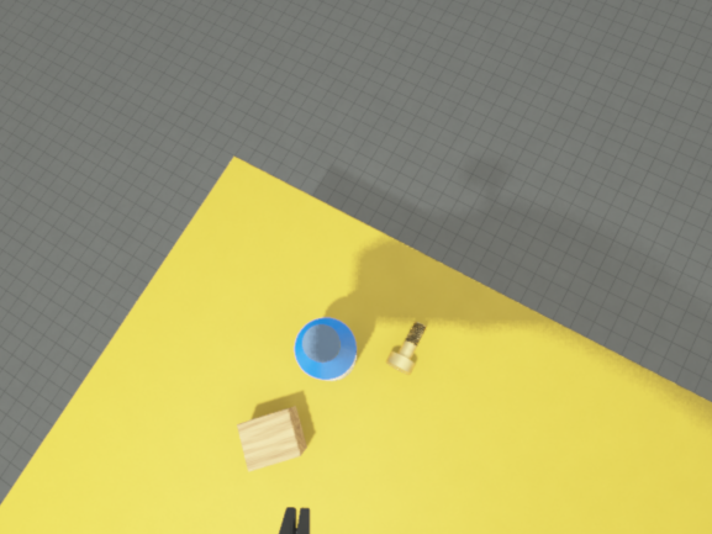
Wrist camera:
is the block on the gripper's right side nope
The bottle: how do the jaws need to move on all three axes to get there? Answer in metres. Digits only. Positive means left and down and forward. -0.002, -0.002, 0.186
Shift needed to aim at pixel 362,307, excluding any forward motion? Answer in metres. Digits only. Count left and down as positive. -0.041, -0.013
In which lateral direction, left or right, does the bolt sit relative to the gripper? right
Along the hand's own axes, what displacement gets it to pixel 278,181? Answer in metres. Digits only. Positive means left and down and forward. 0.064, -0.165, 0.394
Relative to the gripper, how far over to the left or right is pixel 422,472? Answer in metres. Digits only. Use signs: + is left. -0.104
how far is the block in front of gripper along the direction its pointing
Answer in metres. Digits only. 0.239
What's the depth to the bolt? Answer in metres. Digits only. 0.395
